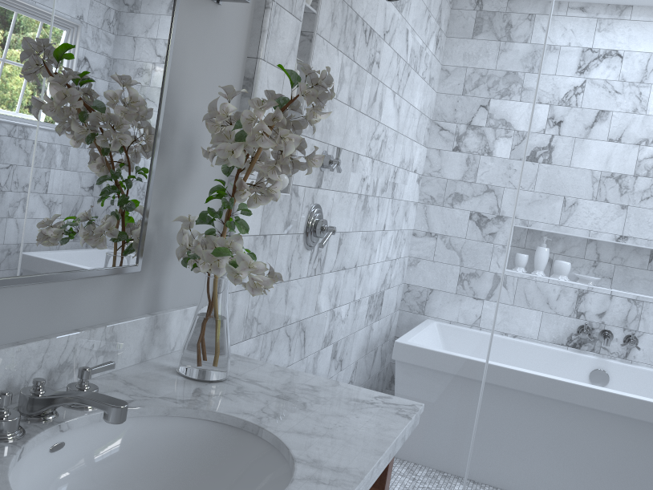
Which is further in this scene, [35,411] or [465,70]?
[465,70]

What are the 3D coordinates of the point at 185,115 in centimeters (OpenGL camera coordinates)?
(-33, 31, -167)

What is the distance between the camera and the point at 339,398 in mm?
1634

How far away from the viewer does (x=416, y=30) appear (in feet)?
20.6

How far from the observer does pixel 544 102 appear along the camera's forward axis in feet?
20.5

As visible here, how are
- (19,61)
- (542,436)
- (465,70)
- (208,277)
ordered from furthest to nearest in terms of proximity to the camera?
1. (465,70)
2. (542,436)
3. (208,277)
4. (19,61)

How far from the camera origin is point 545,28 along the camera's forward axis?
21.2ft

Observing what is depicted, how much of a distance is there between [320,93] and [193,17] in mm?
429

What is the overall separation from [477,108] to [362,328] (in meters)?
2.40

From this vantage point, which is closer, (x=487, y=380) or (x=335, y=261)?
(x=487, y=380)

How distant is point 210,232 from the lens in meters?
1.57

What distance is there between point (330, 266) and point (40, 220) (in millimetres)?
3910

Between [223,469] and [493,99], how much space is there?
562 centimetres

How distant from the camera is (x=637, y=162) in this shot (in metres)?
5.80

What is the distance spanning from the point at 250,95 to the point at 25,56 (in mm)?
841

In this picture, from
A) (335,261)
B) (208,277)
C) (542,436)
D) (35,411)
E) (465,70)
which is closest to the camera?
(35,411)

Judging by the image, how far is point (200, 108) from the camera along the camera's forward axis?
172 cm

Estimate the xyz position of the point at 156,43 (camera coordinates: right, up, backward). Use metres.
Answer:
(-0.35, 0.42, -1.46)

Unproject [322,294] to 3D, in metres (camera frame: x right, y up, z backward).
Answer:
(-0.03, -0.35, -4.99)

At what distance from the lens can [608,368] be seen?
17.2 feet

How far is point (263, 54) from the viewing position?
191 centimetres

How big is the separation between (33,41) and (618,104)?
5.76 meters
